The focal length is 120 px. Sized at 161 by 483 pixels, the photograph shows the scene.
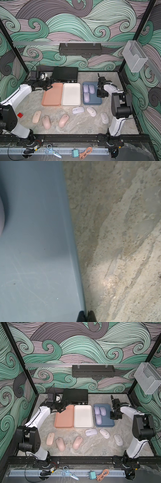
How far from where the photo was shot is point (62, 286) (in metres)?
0.122

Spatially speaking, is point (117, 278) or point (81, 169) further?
point (117, 278)

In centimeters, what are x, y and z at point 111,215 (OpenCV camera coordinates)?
(2.7, -2.1, 10.9)

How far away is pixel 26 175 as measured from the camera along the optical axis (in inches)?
3.71

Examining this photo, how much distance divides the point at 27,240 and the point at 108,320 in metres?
0.121

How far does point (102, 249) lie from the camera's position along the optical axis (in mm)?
116

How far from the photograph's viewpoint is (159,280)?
0.129m

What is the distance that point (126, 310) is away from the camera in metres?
0.137

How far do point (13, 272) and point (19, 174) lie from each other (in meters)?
0.076

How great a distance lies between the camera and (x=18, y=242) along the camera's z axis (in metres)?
0.106

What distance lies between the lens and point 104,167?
3.96 inches

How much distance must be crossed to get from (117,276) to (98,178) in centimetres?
8.7

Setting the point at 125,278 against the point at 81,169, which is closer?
the point at 81,169

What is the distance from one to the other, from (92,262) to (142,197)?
6.9cm

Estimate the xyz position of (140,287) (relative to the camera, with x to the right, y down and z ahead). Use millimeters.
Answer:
(65, 46, 130)

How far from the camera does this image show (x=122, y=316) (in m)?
0.139

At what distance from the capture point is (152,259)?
0.123m

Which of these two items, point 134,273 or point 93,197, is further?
point 134,273

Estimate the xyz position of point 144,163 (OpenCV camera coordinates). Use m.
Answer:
(0.052, -0.058, 0.102)

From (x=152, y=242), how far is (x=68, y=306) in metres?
0.104

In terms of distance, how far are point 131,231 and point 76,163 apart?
2.78 inches
